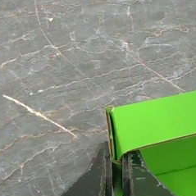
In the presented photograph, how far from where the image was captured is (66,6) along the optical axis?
11.77 inches

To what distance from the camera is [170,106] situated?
127mm

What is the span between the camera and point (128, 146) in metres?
0.118

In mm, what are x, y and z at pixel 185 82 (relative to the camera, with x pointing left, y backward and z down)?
(-65, -232, -11)

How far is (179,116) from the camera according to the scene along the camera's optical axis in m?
0.123

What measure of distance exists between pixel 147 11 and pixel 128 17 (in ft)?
0.058

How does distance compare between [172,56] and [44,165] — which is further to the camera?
[172,56]

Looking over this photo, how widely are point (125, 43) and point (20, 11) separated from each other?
0.348 feet

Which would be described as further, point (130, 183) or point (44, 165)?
point (44, 165)

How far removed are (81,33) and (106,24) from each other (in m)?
0.023

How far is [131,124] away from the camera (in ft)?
0.409

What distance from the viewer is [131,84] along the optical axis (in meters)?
0.237

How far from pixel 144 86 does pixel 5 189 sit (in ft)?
0.384

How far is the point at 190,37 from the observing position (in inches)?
10.17

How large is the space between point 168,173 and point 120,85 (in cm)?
7.9

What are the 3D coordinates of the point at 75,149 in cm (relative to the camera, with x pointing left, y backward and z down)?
(1.4, -21.1, 3.4)

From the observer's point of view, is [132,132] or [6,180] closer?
[132,132]

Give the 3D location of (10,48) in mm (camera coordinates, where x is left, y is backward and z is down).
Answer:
(72, -275, -41)

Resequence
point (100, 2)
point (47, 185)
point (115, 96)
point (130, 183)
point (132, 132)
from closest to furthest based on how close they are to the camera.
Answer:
point (130, 183) < point (132, 132) < point (47, 185) < point (115, 96) < point (100, 2)

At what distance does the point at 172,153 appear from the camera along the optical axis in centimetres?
17.0

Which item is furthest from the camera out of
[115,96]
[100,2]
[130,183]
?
[100,2]

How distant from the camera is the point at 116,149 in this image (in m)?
0.127

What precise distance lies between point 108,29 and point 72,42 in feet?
0.106
